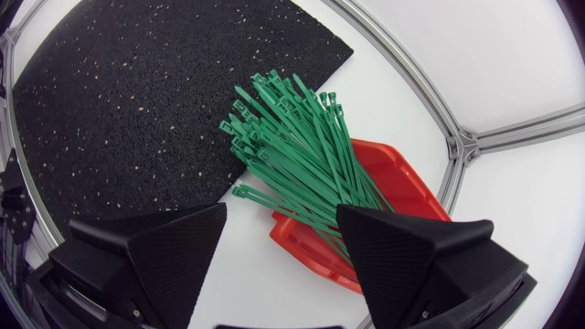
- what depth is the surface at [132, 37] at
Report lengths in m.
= 0.236
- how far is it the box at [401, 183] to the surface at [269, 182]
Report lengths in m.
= 0.154
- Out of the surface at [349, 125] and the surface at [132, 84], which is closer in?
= surface at [132, 84]
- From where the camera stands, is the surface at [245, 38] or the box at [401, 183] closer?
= box at [401, 183]
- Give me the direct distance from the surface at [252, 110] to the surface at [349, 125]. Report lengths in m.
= 0.157
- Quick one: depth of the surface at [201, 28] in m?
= 0.269
